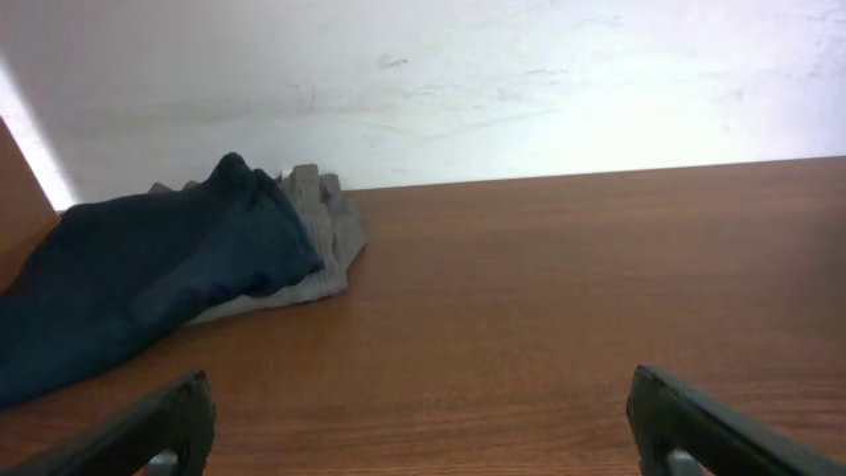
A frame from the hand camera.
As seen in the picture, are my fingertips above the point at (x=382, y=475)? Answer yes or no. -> Yes.
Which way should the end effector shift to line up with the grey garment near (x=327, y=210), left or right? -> Left.
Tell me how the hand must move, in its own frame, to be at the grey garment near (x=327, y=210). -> Left: 0.115m; down: 0.121m; forward: 0.399m.
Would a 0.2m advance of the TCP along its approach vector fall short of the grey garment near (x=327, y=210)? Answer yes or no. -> Yes.
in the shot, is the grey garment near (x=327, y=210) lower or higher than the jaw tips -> Higher.
